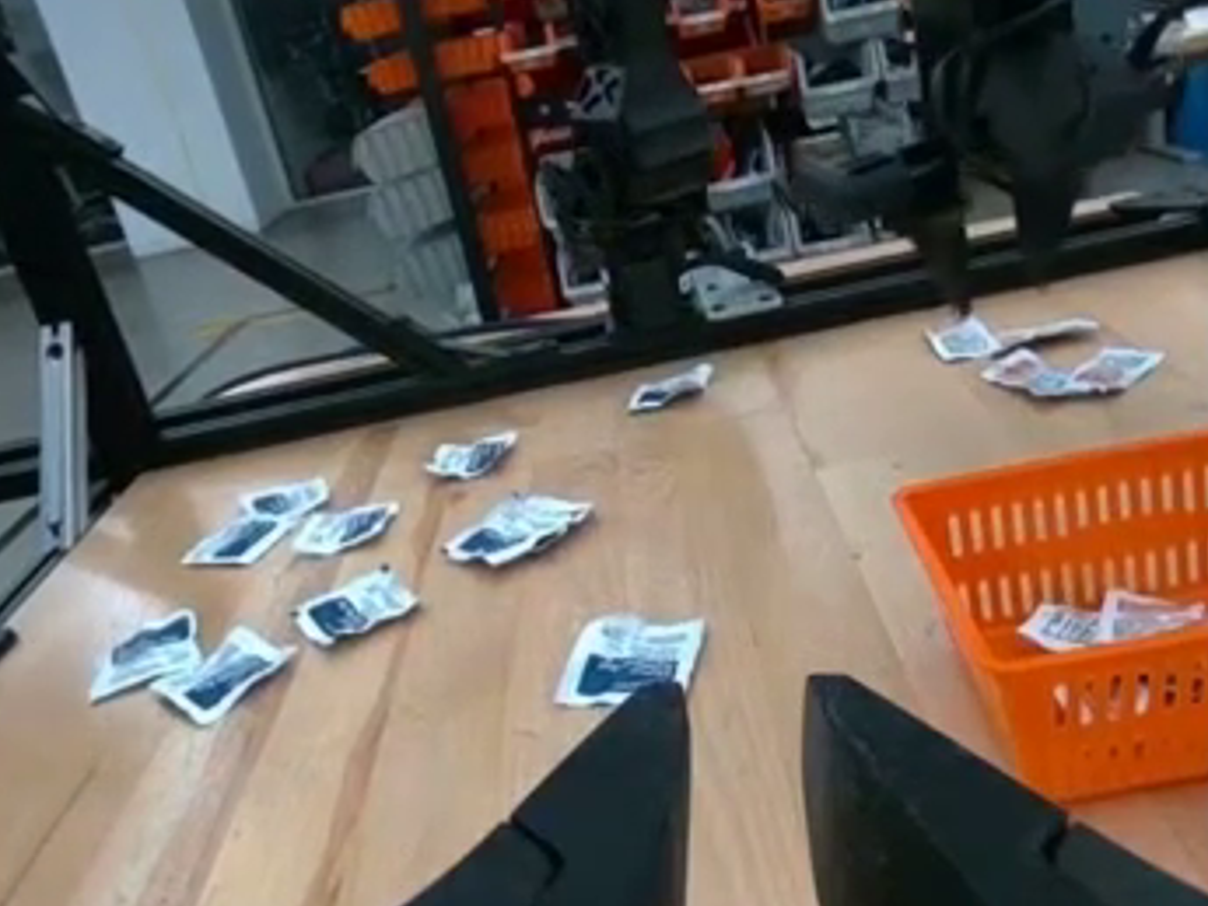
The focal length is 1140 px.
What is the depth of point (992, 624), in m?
0.38
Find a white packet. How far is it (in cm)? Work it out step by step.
Position in the image: (635, 648)
Opposite edges: (568, 661), (695, 661)
Span in the image = 695 - 568 = 127 px
Real span ≈ 4.8 cm
Depth = focal length * real span / span in the image = 1140 * 4.8 / 127 = 43.1 cm
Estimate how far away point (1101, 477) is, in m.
0.37
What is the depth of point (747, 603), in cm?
44.5
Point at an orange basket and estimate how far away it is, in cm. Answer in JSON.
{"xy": [1062, 526], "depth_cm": 37.5}
